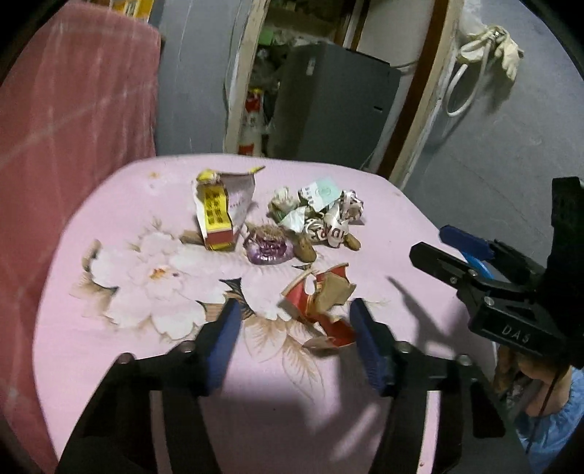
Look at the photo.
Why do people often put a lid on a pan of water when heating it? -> The lid keeps heat in, so the water boils sooner.
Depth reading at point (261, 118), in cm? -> 135.9cm
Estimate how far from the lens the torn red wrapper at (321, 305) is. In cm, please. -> 11.7cm
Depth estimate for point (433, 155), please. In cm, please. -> 80.2cm
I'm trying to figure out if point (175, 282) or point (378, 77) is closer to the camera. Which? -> point (175, 282)
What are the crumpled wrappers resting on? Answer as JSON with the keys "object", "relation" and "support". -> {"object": "crumpled wrappers", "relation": "on", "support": "table"}
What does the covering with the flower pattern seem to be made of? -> Cloth or thin plastic
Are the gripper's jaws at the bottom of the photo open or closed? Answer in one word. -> Open
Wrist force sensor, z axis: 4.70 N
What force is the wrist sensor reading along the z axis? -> 4.70 N
